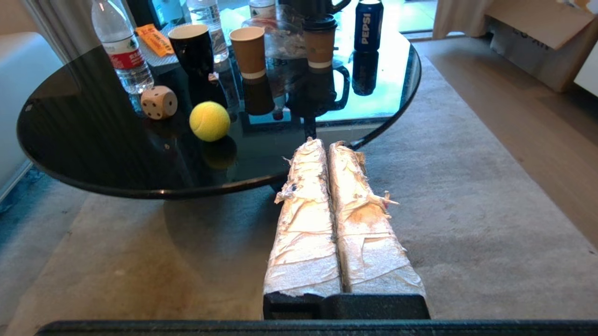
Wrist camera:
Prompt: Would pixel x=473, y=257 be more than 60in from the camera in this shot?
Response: Nope

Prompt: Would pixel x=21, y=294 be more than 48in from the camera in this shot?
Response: Nope

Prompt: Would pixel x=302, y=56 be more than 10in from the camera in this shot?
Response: Yep

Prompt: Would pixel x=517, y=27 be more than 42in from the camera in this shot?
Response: Yep

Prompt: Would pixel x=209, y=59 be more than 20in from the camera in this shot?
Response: Yep

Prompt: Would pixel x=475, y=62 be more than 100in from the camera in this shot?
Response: Nope

